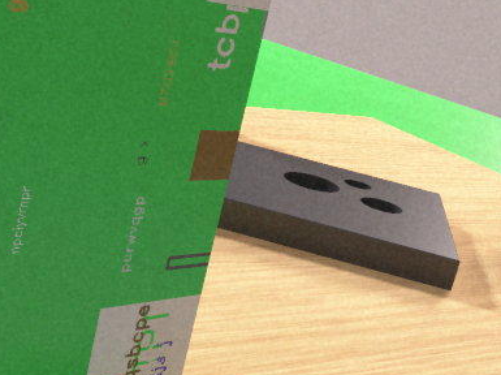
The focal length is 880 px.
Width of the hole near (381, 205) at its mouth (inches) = 0.8 inches
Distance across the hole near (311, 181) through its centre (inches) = 1.1 inches
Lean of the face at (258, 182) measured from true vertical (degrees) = 90°
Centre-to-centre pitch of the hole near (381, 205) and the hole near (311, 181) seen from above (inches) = 1.4 inches
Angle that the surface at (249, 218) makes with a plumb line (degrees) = 0°
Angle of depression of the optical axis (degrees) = 16°
